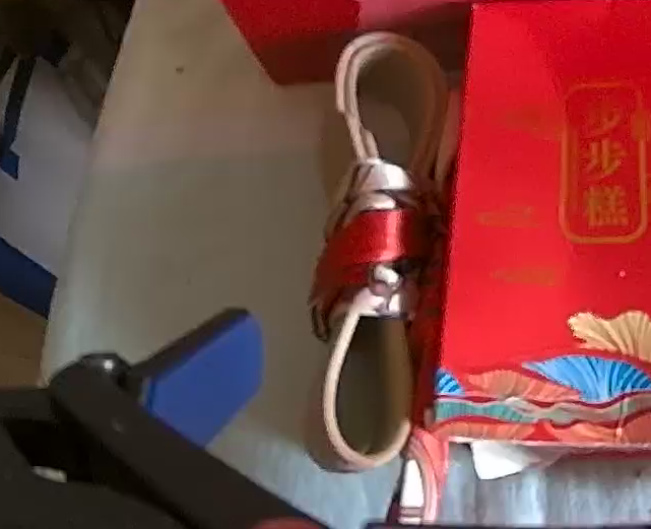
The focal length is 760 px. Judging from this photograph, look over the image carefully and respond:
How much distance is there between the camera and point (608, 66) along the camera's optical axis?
0.631 ft

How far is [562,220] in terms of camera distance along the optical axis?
0.603 feet

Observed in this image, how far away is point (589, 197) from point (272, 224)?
11.5 centimetres

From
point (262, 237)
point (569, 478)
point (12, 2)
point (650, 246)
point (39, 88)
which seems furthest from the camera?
point (39, 88)

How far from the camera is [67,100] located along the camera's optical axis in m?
0.992

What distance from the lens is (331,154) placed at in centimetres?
26.1

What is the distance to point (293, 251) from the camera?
0.833 ft

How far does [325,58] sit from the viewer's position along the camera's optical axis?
0.845 ft

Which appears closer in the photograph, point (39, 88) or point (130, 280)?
point (130, 280)

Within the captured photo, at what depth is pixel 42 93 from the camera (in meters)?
0.946

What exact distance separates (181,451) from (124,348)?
0.632 ft

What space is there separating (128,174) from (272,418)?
116mm

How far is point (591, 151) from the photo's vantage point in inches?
7.37

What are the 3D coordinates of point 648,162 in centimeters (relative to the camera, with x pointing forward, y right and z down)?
(18.0, 8.3, -2.5)

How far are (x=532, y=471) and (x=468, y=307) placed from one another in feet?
0.183

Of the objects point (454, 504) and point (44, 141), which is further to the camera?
point (44, 141)

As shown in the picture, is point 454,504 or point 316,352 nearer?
point 454,504

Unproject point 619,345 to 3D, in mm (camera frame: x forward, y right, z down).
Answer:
(170, 68, 21)

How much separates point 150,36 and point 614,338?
0.238 meters

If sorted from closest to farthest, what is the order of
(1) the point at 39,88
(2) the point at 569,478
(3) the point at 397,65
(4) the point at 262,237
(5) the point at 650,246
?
(5) the point at 650,246 < (2) the point at 569,478 < (3) the point at 397,65 < (4) the point at 262,237 < (1) the point at 39,88

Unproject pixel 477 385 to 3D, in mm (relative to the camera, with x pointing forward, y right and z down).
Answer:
(177, 35, 29)

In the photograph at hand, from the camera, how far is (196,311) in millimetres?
259

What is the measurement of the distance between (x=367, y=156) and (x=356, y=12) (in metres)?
0.054
